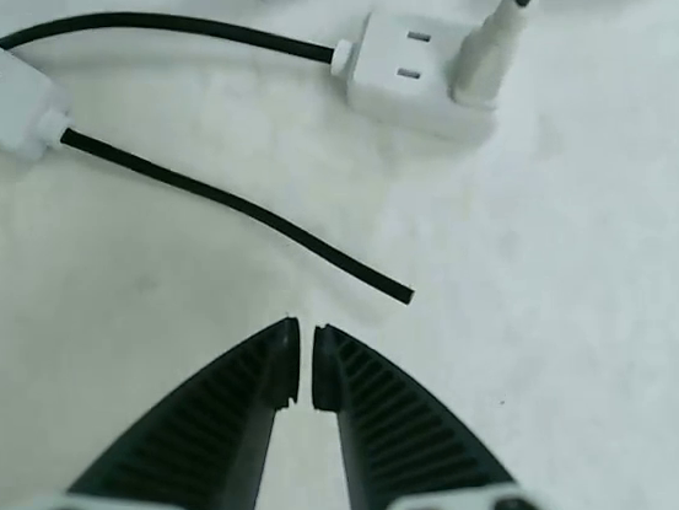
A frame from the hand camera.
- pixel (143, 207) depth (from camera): 19.5 centimeters
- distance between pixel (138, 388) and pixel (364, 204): 9.9 centimeters
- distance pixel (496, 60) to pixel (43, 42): 16.6 centimeters
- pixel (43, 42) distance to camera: 20.8 centimeters
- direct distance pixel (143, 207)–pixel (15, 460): 9.8 centimeters
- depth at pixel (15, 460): 18.9 centimeters
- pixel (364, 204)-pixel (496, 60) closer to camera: pixel (496, 60)
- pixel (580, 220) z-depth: 18.1 centimeters
